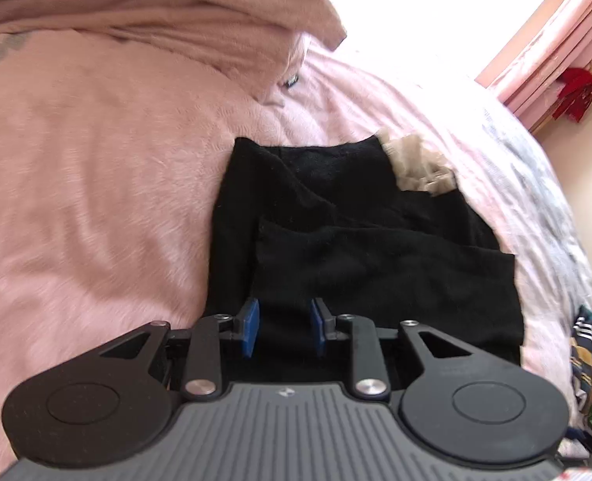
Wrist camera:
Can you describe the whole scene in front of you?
A piece of black clothing lies on a soft pink surface that looks like a bed, with more pink fabric bunched up behind it. Some cream-coloured material shows near the top of the clothing, and the background is very bright. My gripper, with two blue-tipped fingers, is at the bottom of the view.
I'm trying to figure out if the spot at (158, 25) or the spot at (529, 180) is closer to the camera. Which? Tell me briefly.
The spot at (158, 25), it seems.
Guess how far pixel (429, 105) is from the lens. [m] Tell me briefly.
About 0.508 metres.
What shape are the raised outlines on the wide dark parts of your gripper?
They are oval.
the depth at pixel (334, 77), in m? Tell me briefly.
I'd estimate 0.402 metres.
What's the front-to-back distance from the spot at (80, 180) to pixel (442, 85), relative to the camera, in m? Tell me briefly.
My estimate is 0.444 metres.
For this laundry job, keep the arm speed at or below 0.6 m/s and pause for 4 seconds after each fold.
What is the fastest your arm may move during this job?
0.6 m/s
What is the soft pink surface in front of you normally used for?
It looks like a bed, which is normally used for sleeping or resting.
